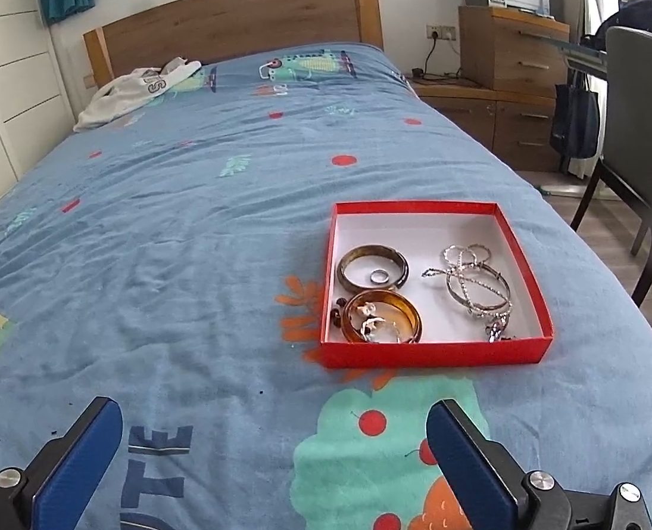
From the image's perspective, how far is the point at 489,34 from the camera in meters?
1.361

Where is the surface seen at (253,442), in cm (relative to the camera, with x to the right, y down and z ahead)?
(-5.2, 13.4, 25.0)

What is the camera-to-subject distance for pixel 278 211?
501mm

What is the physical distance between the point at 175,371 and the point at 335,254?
0.212 meters

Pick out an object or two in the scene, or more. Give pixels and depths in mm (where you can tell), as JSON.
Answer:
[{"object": "bed", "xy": [177, 259], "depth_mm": 428}, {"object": "small ring", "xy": [380, 276]}]

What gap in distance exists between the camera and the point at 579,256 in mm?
393

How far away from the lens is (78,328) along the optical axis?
35.2 cm

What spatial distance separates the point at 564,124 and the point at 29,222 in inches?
76.98

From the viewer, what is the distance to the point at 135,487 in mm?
221

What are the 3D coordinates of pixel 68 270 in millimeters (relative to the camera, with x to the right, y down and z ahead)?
(-370, 2, 436)

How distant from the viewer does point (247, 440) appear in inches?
9.93

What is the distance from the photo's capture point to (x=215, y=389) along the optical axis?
0.288 m

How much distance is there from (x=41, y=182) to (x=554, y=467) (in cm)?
120.9

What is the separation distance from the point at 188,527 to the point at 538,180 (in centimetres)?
196.3

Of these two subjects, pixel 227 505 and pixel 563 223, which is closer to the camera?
pixel 227 505

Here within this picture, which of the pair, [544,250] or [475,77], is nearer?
[544,250]

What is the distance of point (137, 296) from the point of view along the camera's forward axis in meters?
0.384

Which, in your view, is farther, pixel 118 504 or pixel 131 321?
pixel 131 321
